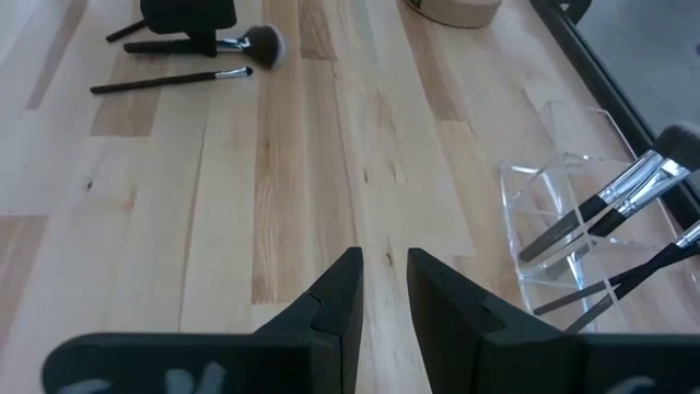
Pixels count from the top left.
how far till the fingertips are even with the thin dark-handled brush at [672, 253]
Answer in cm. Roughly is fine. 9 centimetres
How far left or right of the fingertips is the thin dark-handled brush at [672, 253], in cm? Roughly is fine. 18 centimetres to the right
